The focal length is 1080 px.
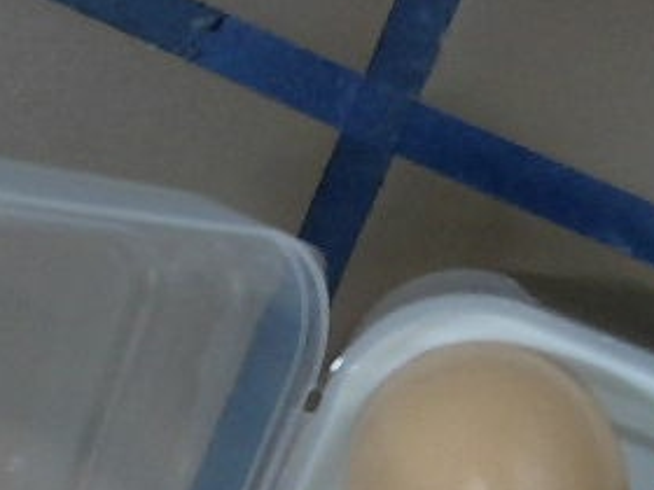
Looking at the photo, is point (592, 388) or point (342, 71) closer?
point (592, 388)

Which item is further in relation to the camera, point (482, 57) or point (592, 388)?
point (482, 57)

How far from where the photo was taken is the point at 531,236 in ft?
0.627

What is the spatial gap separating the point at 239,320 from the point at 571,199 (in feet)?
0.205

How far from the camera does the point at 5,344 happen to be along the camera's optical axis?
0.647 ft

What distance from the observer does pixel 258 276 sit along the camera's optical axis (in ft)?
0.628

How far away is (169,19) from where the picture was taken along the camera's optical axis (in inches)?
7.47

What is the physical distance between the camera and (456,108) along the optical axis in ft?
0.619

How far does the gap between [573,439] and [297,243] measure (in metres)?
0.064

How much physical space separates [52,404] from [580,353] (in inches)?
3.87

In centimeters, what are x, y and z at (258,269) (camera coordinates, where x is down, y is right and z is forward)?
(0.4, -1.2, 19.1)

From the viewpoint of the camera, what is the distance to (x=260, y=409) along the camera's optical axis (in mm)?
195

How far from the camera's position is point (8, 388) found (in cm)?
19.9

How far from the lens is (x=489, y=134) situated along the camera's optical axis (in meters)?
0.189

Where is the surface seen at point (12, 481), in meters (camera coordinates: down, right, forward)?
(0.045, -0.059, 0.202)

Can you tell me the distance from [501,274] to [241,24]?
0.205ft

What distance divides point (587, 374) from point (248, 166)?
0.071 meters

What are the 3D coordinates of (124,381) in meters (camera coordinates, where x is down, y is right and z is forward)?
(0.025, -0.037, 0.198)

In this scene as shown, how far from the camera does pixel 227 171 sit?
0.634 feet

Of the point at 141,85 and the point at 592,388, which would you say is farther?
the point at 141,85

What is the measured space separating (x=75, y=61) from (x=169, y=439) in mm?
70
